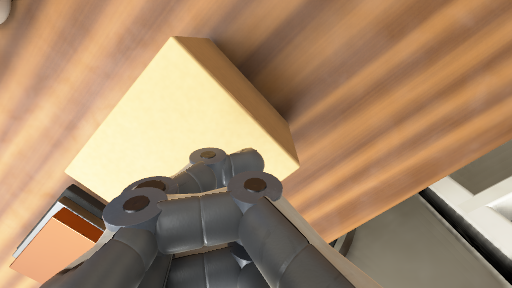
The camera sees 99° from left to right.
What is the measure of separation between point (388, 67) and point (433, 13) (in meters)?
0.059

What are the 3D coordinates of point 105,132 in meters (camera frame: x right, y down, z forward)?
(-0.115, -0.009, 0.168)

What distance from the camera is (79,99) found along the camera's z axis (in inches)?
10.44

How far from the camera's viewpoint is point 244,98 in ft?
0.582

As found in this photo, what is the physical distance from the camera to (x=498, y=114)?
0.255 meters

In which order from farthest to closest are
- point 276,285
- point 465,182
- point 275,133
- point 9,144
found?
point 465,182, point 9,144, point 275,133, point 276,285

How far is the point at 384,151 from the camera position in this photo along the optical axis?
28.0cm

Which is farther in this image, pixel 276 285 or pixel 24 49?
pixel 24 49

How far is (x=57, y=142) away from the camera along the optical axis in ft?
0.955

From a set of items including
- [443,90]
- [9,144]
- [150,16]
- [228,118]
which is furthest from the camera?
[9,144]

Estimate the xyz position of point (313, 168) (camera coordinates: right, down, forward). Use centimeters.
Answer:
(7.7, 3.3, 29.4)

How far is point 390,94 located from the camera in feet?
0.821

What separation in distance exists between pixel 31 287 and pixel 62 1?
52.8 centimetres

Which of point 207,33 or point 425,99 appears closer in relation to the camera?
point 207,33

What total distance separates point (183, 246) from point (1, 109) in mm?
373

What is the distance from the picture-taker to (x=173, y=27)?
9.02 inches

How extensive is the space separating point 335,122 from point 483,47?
0.530 feet

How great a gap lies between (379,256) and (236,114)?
50.1cm

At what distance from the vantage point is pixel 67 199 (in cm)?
30.9

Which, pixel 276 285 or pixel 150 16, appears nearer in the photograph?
pixel 276 285

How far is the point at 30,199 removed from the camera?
33.4 cm

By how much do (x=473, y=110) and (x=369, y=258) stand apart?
375 millimetres

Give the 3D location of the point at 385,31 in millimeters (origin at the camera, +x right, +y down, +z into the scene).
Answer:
(132, -114, 224)
